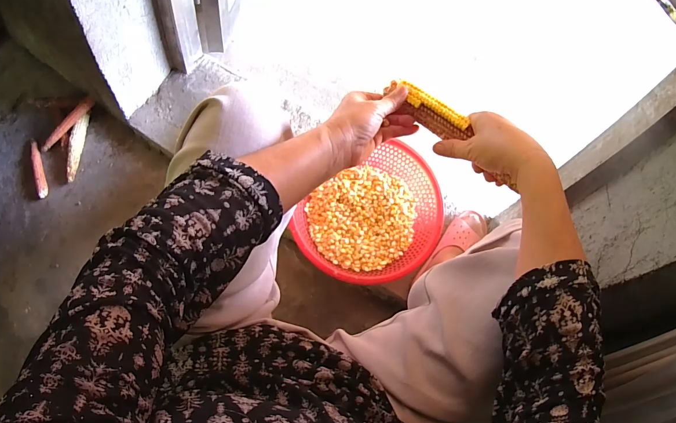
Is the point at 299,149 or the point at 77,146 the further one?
the point at 77,146

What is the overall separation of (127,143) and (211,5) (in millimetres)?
428

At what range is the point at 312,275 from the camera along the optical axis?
795mm

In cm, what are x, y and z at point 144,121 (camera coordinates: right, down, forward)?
(-51.5, -23.5, 82.4)

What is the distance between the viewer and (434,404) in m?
0.328

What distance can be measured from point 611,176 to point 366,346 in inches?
17.31

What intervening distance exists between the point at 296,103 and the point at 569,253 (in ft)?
2.466

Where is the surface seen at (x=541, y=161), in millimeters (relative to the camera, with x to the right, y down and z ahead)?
(189, -47, 292)

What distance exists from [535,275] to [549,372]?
0.086m

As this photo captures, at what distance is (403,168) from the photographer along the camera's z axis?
790 mm

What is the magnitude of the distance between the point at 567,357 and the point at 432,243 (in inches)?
18.29

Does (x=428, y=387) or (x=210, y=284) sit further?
(x=428, y=387)

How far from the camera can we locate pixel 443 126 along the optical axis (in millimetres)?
393

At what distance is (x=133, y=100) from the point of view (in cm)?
80.2

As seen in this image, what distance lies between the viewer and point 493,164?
331mm

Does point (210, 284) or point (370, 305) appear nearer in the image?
point (210, 284)

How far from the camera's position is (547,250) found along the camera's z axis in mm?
267

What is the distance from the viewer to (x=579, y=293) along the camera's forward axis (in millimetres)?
242

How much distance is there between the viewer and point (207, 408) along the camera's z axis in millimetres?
204

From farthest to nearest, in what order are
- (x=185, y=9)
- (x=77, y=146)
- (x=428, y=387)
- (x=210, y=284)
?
(x=77, y=146) > (x=185, y=9) > (x=428, y=387) > (x=210, y=284)

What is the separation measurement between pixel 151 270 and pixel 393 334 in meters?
0.288

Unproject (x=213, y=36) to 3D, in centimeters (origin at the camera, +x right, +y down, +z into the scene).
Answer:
(-33.8, -46.3, 82.7)

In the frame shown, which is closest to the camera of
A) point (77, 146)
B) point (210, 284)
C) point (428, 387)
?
point (210, 284)
